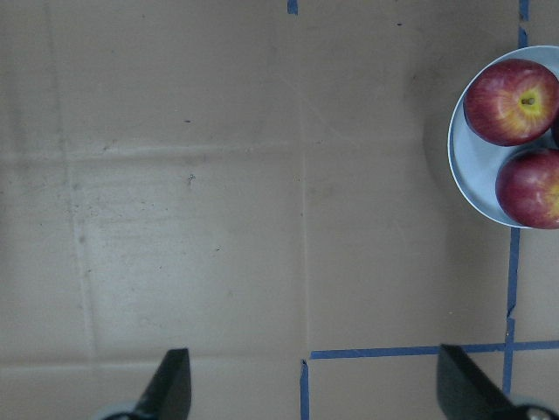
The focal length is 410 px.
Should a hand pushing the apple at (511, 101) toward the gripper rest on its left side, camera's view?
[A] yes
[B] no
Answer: B
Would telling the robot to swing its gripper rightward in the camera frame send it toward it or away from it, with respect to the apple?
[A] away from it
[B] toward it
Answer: B
